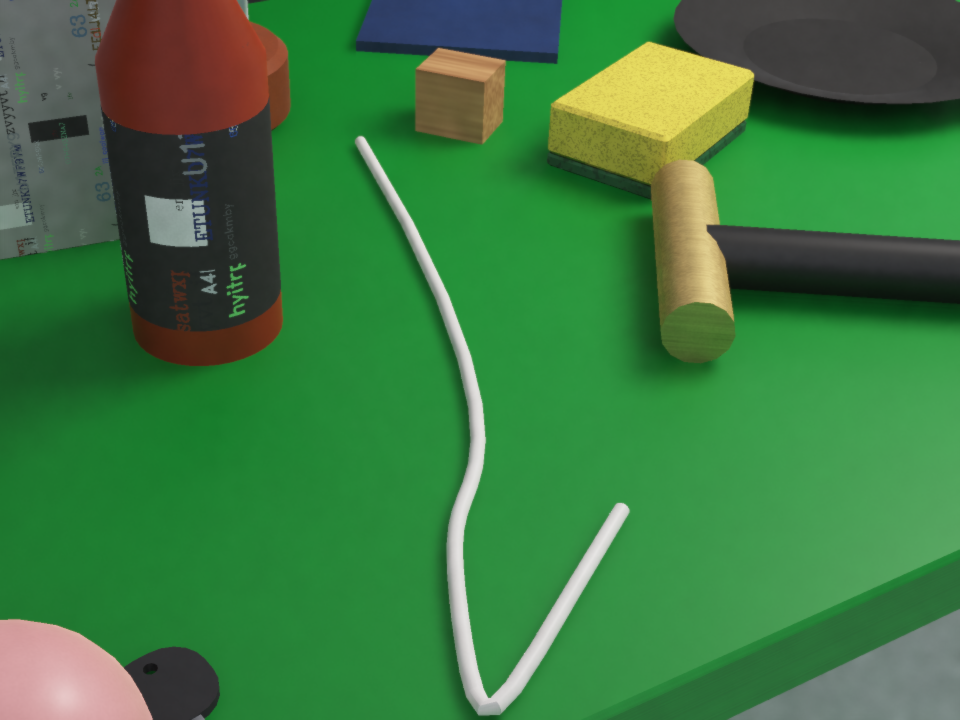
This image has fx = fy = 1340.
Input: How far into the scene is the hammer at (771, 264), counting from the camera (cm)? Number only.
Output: 51.4
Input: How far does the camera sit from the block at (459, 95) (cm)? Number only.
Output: 61.7
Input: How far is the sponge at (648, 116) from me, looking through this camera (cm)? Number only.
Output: 58.6
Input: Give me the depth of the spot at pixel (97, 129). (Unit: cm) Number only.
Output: 51.6
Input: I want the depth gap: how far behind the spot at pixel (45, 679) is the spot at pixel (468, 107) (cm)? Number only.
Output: 34.0
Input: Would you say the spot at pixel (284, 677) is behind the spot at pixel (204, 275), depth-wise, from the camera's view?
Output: no
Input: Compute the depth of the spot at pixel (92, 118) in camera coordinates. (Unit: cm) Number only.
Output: 51.3
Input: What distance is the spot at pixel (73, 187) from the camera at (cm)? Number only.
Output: 52.5
